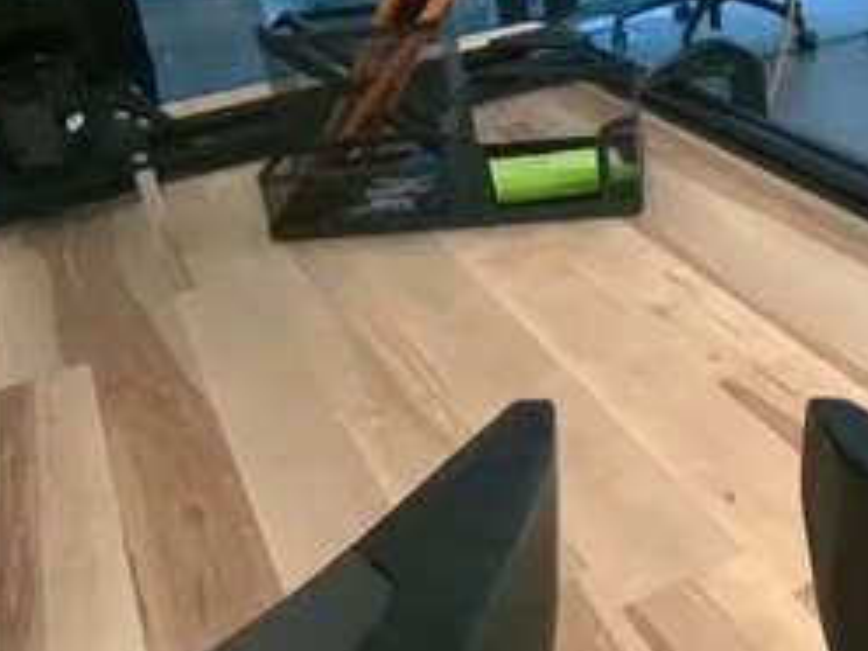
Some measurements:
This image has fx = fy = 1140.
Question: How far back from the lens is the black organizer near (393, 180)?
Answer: ~0.615 metres

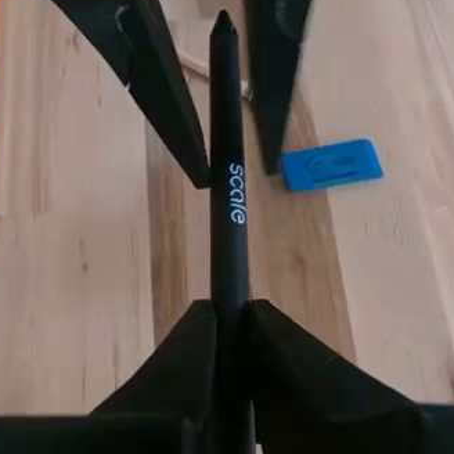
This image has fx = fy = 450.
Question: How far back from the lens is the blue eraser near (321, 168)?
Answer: ~0.216 metres

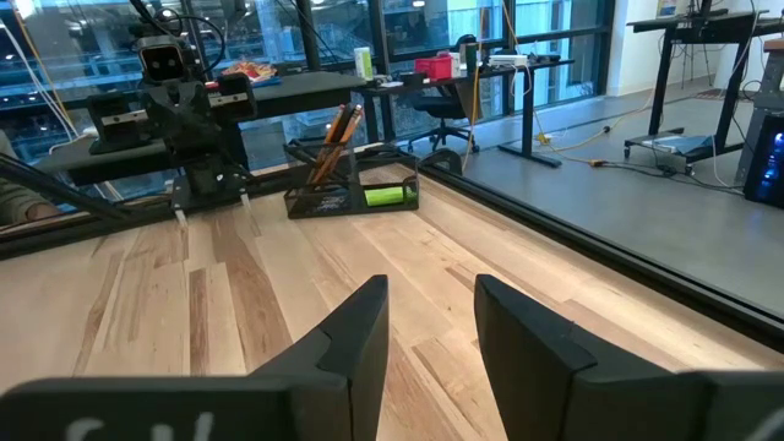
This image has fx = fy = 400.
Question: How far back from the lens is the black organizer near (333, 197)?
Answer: ~0.616 metres

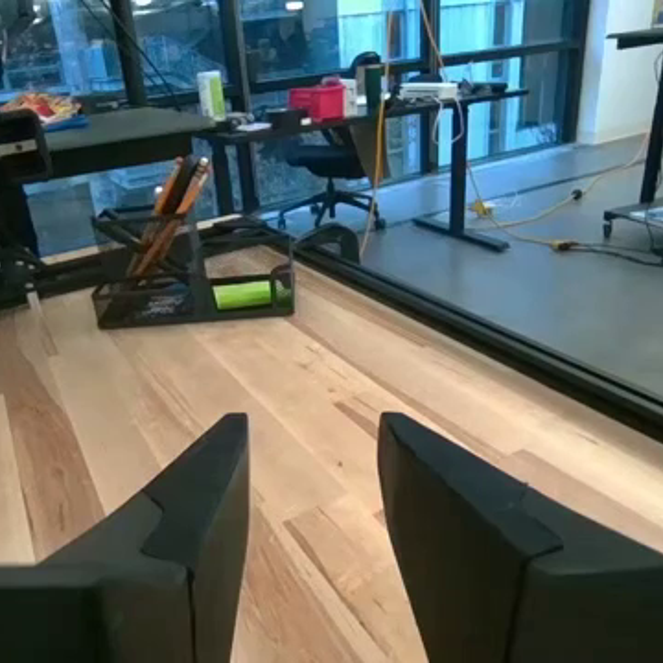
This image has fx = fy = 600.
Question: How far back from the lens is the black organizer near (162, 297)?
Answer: ~0.616 metres

